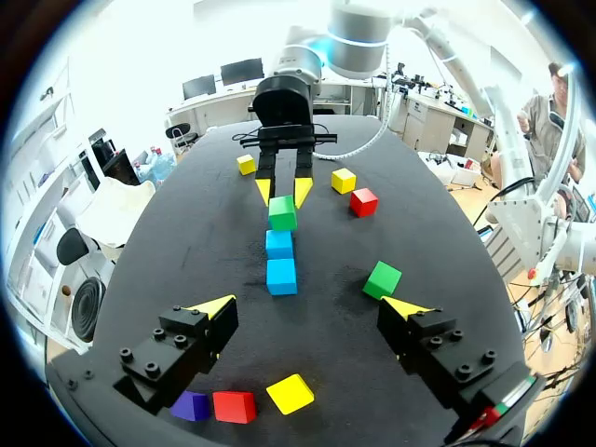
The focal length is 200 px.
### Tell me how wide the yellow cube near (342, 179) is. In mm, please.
42 millimetres

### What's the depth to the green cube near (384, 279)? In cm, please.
19.5 centimetres

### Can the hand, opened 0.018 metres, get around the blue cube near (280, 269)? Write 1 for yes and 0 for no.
0

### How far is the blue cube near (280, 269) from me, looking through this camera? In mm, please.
209 millimetres

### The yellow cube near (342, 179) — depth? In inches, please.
12.4 inches

